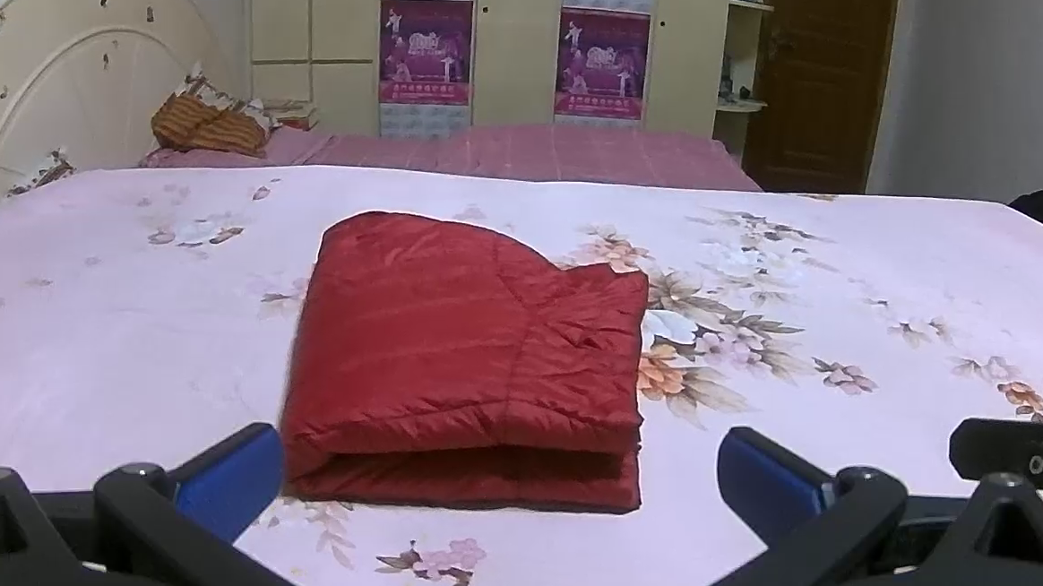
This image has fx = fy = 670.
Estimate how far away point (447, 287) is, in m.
0.468
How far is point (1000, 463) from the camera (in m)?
0.271
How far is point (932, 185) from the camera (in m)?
2.874
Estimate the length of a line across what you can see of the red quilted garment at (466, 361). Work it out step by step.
Physical span ≈ 21.6 cm
Opposite edges: (294, 352), (636, 371)
Apparent span = √((636 − 294)² + (371 − 352)²) = 343 px
